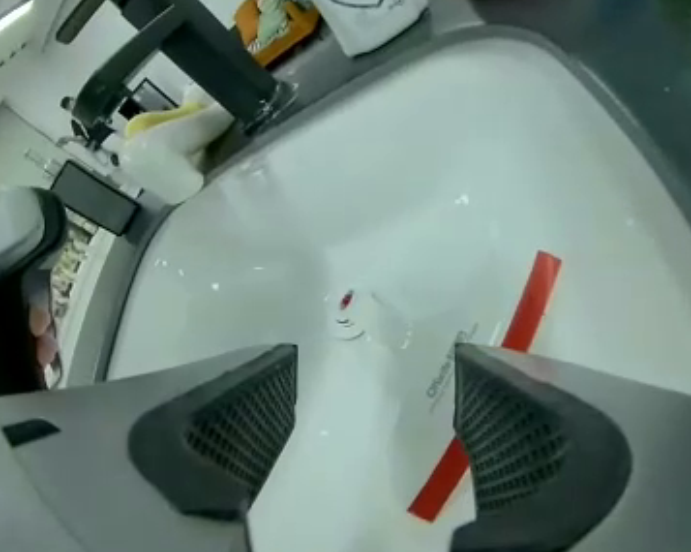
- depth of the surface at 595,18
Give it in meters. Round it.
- 0.08 m
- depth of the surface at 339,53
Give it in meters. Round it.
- 0.20 m
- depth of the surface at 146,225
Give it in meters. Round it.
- 0.35 m
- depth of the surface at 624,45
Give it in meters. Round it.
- 0.07 m
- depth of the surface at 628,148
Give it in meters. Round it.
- 0.07 m
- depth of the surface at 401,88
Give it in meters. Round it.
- 0.17 m
